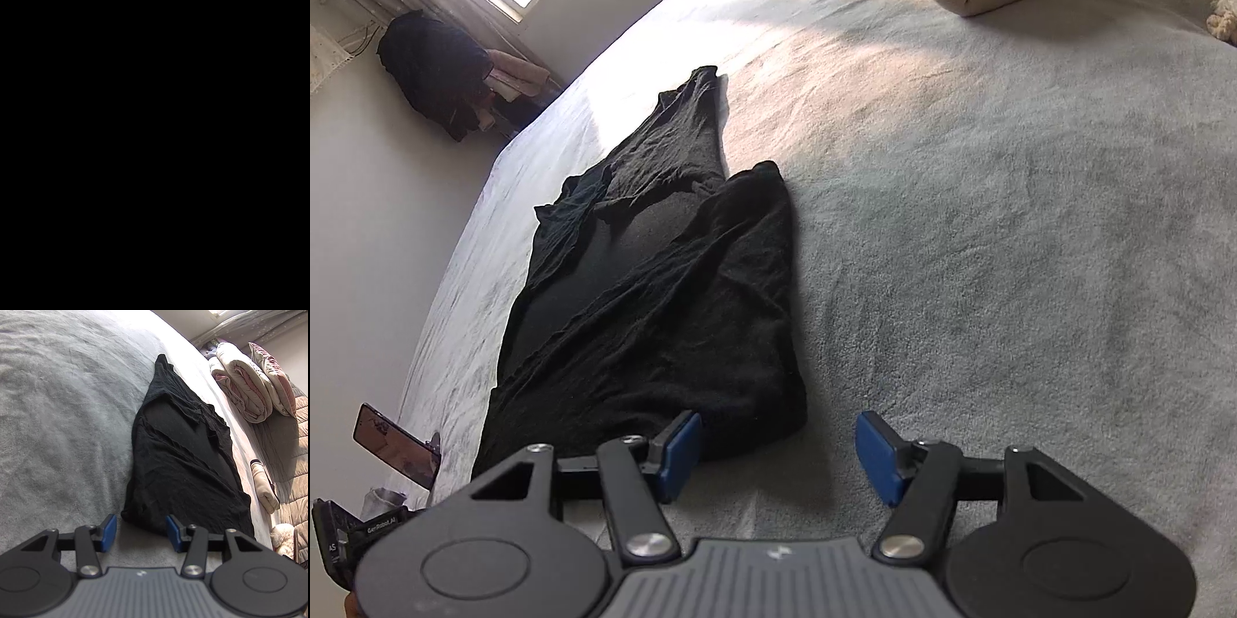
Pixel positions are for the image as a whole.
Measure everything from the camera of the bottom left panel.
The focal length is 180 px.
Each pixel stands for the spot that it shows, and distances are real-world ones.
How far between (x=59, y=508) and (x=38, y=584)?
0.09 m

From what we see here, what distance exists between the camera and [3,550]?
7.4 centimetres

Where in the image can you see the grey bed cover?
(36, 428)

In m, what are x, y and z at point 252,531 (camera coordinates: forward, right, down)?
(0.362, 0.245, 0.158)

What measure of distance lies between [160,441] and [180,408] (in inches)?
5.39

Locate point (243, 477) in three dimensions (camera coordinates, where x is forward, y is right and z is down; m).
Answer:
(0.503, 0.278, 0.037)

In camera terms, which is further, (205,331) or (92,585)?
(205,331)

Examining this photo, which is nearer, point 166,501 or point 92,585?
point 92,585

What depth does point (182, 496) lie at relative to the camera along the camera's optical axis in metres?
0.23

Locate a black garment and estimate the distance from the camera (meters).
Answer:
(179,464), 0.254 meters

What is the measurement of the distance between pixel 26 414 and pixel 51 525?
10.0 centimetres

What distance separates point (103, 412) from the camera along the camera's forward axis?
0.20 metres

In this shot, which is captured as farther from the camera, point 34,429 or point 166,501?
point 166,501

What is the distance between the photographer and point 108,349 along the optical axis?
0.903ft

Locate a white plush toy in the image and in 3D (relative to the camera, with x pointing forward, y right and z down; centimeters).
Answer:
[284,537], at (55.7, 56.6, 29.8)

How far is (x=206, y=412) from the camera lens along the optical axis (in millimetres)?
465

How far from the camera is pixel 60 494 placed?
0.12 m

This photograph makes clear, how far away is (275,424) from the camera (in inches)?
42.02

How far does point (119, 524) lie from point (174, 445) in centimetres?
15.1

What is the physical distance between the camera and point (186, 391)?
1.393ft
